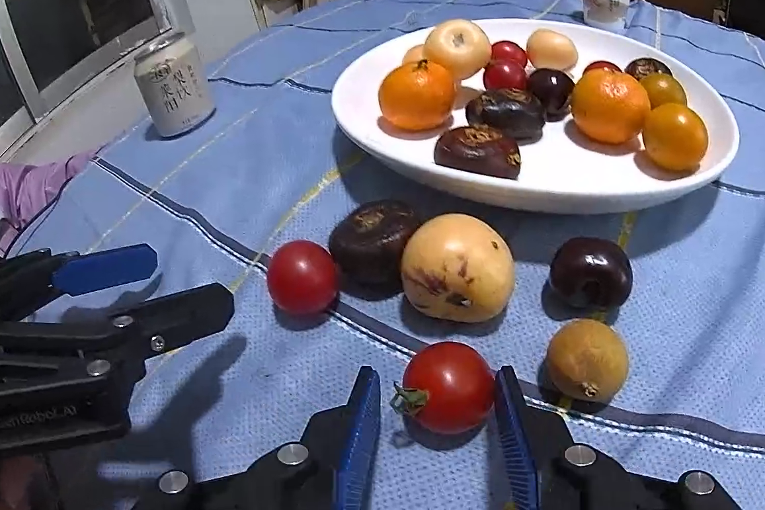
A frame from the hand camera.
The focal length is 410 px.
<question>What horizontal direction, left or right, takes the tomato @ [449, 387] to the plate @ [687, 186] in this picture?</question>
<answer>right</answer>
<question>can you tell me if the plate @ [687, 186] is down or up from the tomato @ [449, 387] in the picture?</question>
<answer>up</answer>
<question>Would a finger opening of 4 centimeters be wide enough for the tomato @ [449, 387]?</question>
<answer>Yes</answer>
